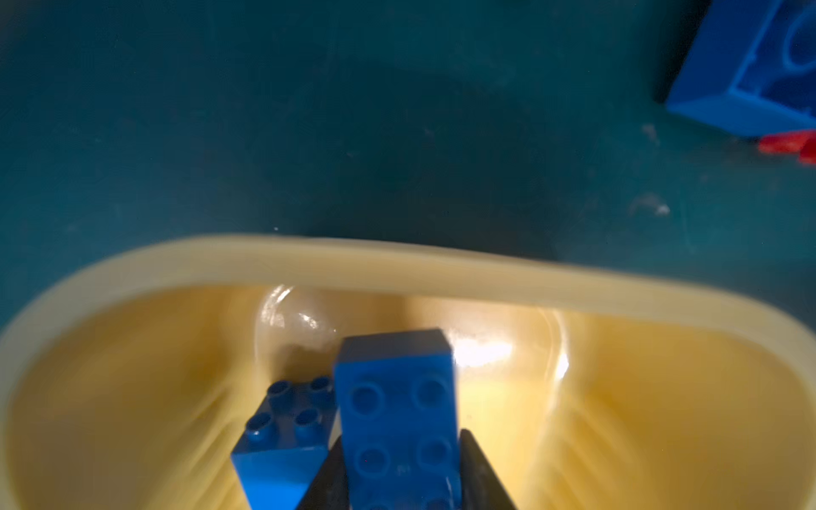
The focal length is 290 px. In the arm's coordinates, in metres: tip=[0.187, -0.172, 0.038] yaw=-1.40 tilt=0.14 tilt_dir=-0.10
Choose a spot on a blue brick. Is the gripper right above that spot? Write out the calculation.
Blue brick: at (398, 419)
Spot straight below the gripper: (400, 442)
Gap right in the picture: about -0.001 m
Gap up in the picture: about 0.023 m
Picture right, in the arm's axes = (cos(yaw), sin(yaw)) = (cos(-1.40), sin(-1.40)) = (0.170, -0.985)
Picture up, in the arm's axes = (-sin(yaw), cos(yaw)) = (0.985, 0.170)
Move = gap right * picture right + gap up * picture up = -0.001 * (0.170, -0.985) + 0.023 * (0.985, 0.170) = (0.022, 0.005) m
New position = tip + move = (0.187, -0.172) + (0.022, 0.005) = (0.209, -0.167) m
Length of the move = sqrt(0.022^2 + 0.005^2) = 0.023 m
Lined up (within 0.02 m)? 0.023 >= 0.02, so no
